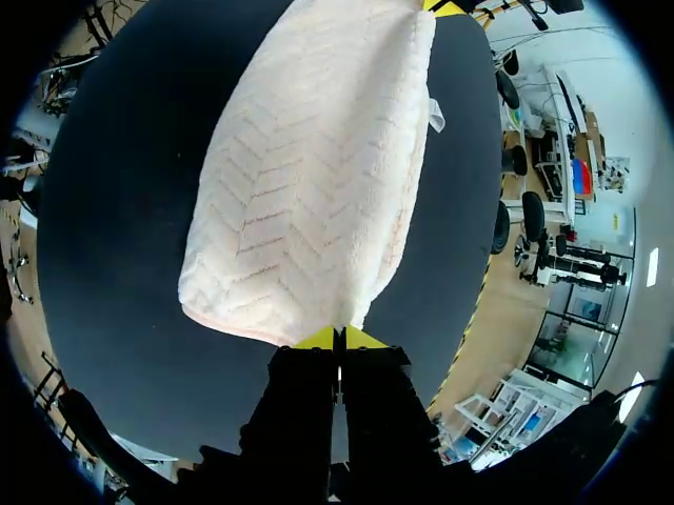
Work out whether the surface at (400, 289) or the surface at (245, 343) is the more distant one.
The surface at (400, 289).
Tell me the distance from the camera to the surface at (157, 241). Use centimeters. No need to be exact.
14 cm from the camera.
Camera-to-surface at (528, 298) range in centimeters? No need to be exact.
I'd say 202 cm.
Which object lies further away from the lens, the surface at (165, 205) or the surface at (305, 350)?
The surface at (165, 205) sits farther back.
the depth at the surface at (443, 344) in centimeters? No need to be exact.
Estimated at 30 cm.
